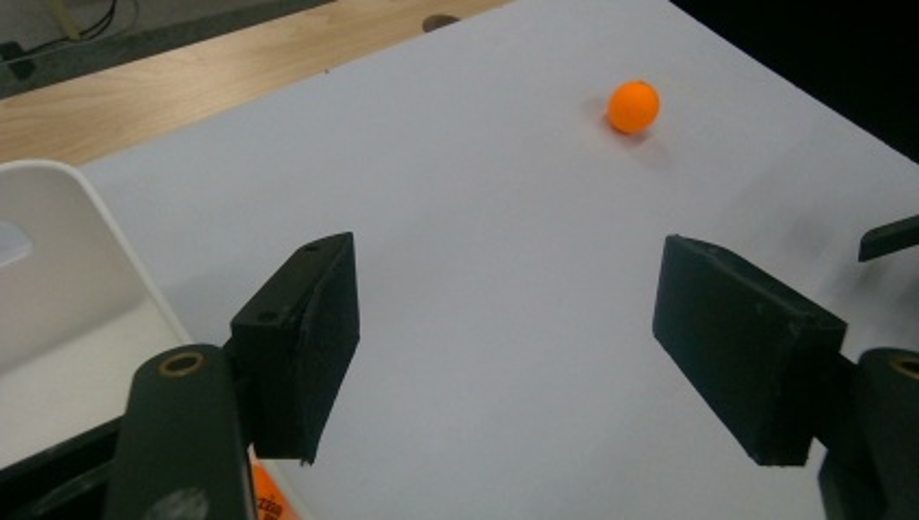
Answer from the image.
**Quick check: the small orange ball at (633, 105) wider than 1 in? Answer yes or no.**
yes

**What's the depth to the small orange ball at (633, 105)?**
36.8 cm

